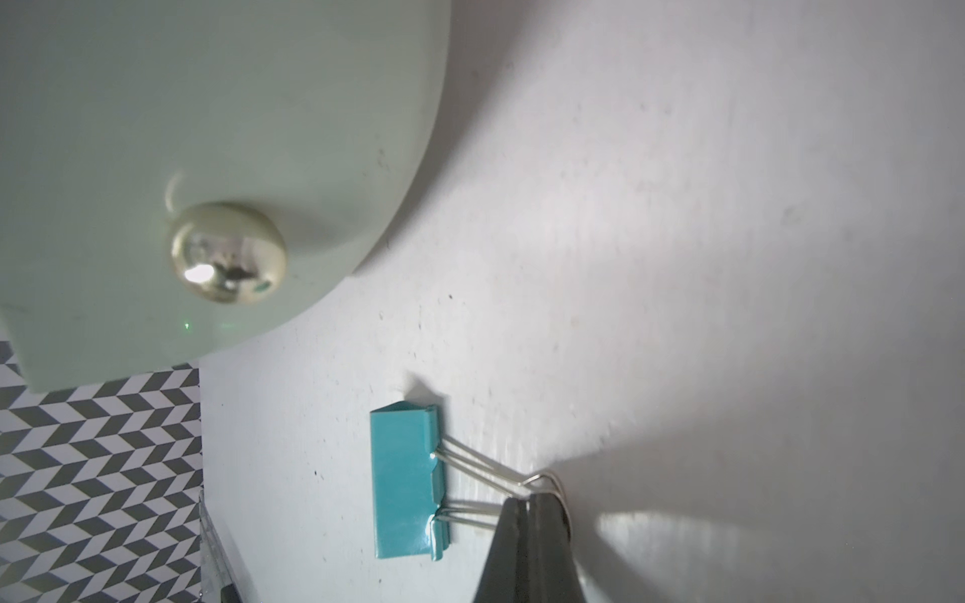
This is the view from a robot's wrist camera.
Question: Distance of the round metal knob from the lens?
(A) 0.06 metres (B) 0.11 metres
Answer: A

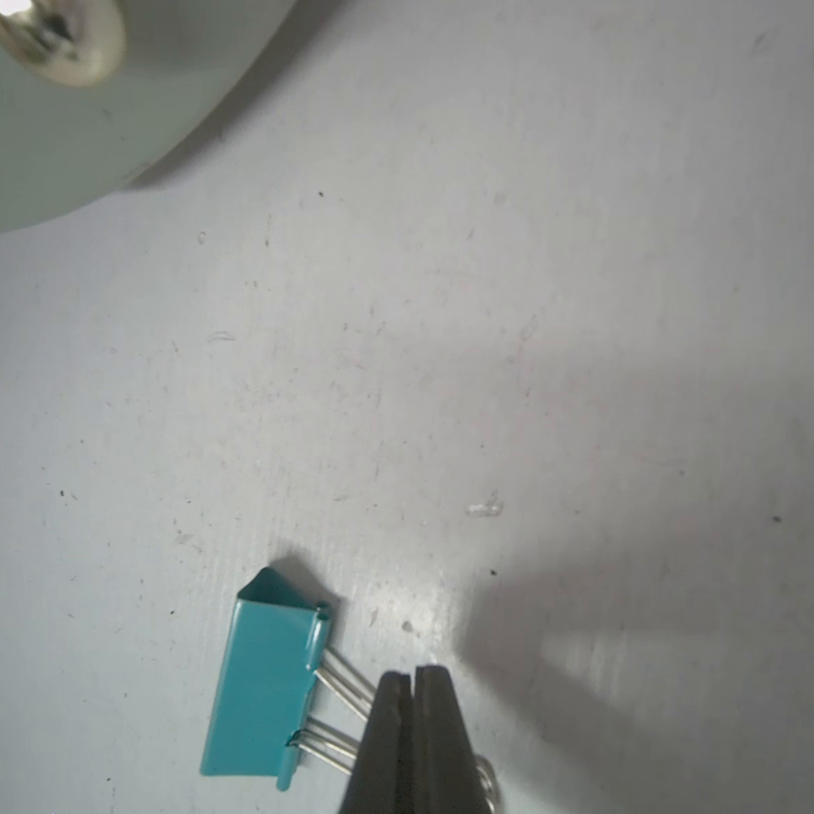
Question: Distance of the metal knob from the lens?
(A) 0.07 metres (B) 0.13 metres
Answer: A

